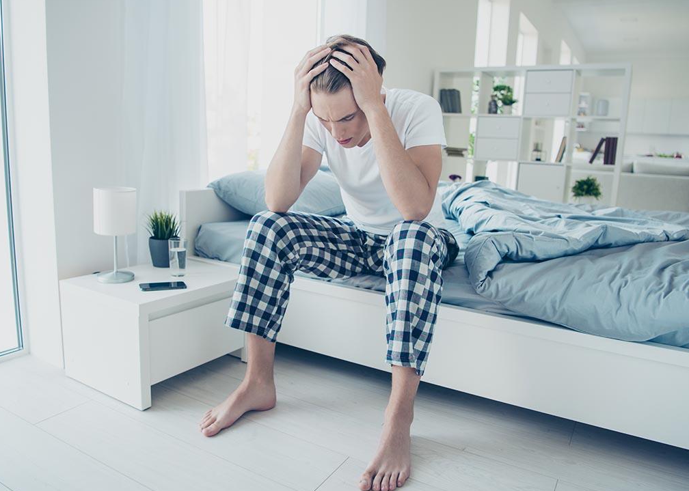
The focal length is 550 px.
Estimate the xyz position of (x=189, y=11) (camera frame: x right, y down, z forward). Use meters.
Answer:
(-0.57, -0.86, 2.00)

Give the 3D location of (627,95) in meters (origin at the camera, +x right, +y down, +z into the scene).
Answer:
(1.90, -1.01, 3.69)

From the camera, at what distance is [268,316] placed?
1453 mm

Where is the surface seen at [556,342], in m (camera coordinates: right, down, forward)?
(0.53, 0.25, 1.38)

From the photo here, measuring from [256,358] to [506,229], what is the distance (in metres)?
0.81

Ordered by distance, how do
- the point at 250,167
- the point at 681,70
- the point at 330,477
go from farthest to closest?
the point at 681,70 > the point at 250,167 > the point at 330,477

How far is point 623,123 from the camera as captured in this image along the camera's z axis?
365 centimetres

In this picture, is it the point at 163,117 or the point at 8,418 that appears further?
the point at 163,117

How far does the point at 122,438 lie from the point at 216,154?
1.26 metres

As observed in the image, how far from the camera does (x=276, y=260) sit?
1.44 meters

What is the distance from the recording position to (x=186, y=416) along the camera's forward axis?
149cm

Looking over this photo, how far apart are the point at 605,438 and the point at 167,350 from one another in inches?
48.9

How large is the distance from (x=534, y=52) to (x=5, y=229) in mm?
6058

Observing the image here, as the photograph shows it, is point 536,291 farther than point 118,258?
No

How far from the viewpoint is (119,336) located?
1.50 metres

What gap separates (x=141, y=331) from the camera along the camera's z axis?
1.46 m

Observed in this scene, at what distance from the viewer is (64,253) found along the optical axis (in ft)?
5.75

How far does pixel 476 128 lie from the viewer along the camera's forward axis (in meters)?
4.24

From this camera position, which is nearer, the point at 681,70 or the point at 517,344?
the point at 517,344

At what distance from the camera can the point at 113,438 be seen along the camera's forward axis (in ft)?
4.46

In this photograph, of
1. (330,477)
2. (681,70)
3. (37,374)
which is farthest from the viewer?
(681,70)

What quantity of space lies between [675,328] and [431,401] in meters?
0.69

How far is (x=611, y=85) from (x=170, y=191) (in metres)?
10.2
